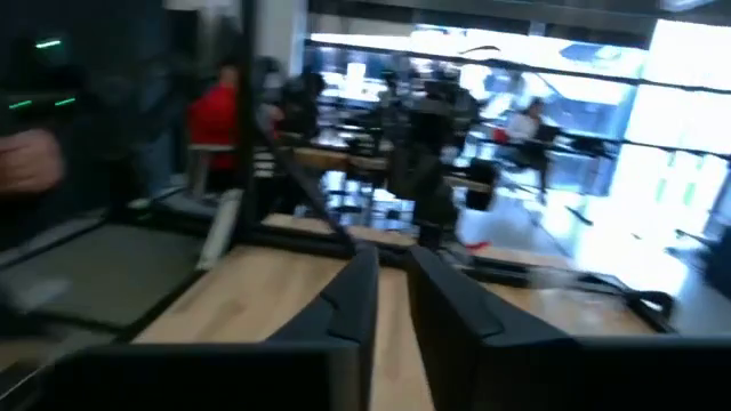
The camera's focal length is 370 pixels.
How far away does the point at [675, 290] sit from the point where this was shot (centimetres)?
about 252.0cm
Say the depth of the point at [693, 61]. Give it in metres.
about 3.666m
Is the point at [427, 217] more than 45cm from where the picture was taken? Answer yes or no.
yes
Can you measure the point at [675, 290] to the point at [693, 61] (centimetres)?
about 259.0cm
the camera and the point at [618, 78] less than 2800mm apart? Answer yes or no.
no
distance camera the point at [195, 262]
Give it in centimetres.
about 62.3cm
